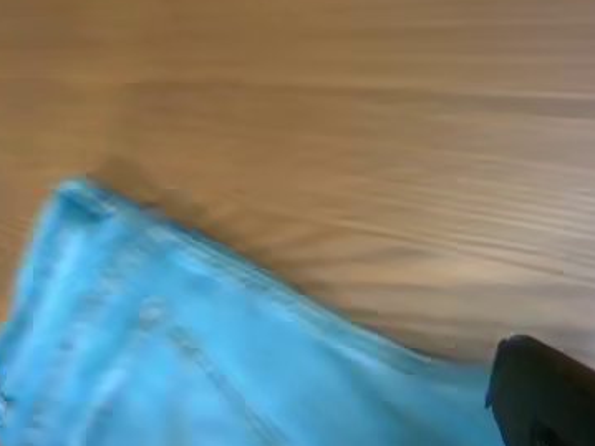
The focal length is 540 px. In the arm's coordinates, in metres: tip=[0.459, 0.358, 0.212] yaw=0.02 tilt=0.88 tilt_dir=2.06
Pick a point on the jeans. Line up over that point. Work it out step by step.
Jeans: pixel (179, 367)
Spot straight below the gripper: (446, 356)
Error right in the picture ≈ -0.153 m
Error up in the picture ≈ -0.008 m
Picture right, in the arm's axes = (cos(yaw), sin(yaw)) = (cos(0.02), sin(0.02)) = (1.000, 0.020)
Picture up, in the arm's axes = (-sin(yaw), cos(yaw)) = (-0.020, 1.000)
Move = error right × picture right + error up × picture up = -0.153 × (1.000, 0.020) + (-0.008) × (-0.020, 1.000) = (-0.153, -0.011) m
Goal = tip + move = (0.459, 0.358) + (-0.153, -0.011) = (0.306, 0.347) m
Distance to move = √((-0.153)² + (-0.011)²) = 0.153 m
Already lined up (within 0.02 m)? 0.153 ≥ 0.02, so no
